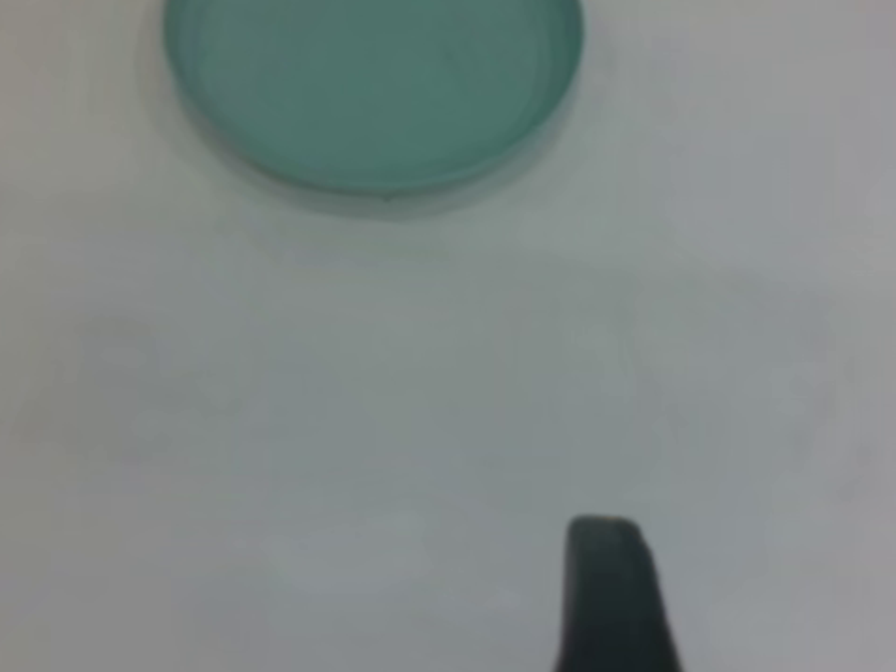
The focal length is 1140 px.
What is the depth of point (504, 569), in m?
0.436
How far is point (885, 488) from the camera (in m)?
0.459
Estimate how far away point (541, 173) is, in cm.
53.4
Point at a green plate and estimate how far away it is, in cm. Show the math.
Location: (376, 29)
Edge pixels: (166, 33), (581, 33)
Size in pixels = 581 - 166 = 415 px
Real size ~ 20.1 cm
Distance = focal length * real size / size in pixels = 1140 * 20.1 / 415 = 55.2 cm
